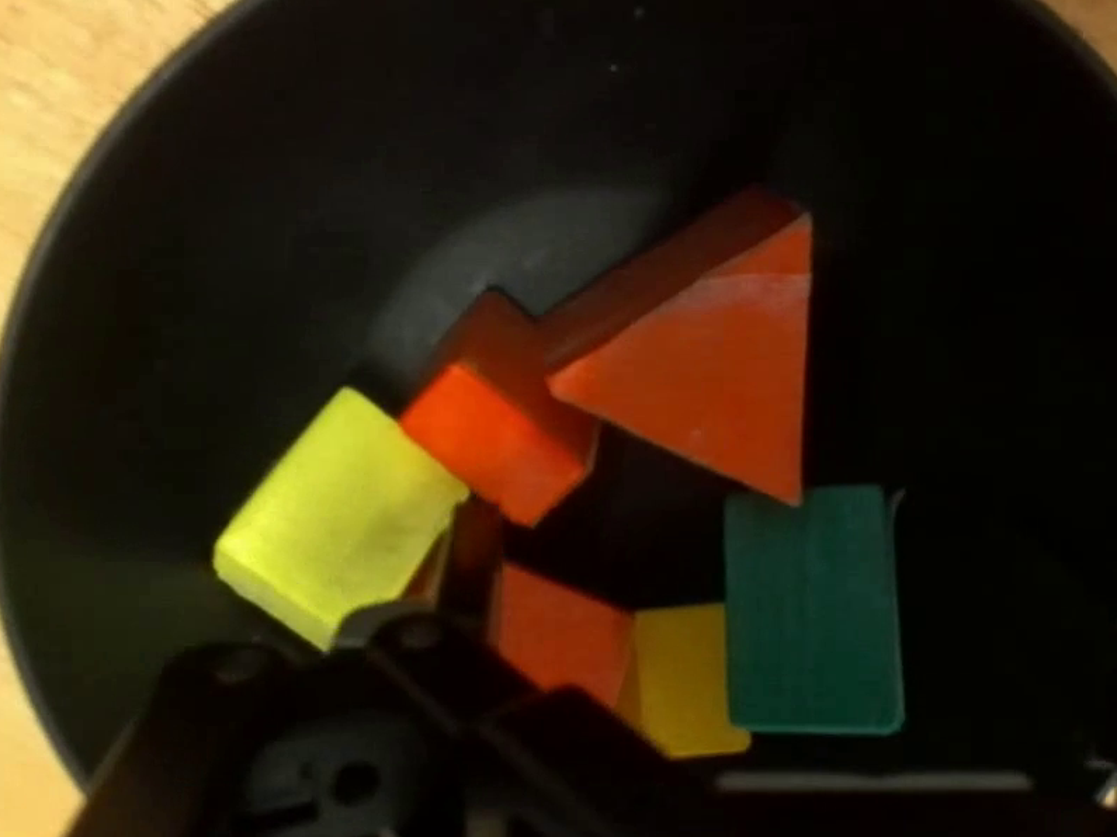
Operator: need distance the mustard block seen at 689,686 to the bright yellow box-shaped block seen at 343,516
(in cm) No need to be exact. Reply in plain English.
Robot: Close to 7 cm.
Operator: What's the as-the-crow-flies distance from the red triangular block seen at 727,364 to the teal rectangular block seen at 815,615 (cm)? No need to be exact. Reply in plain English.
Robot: Around 4 cm.
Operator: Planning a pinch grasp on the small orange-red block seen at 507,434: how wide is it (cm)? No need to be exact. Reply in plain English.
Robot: That'd be about 3 cm.
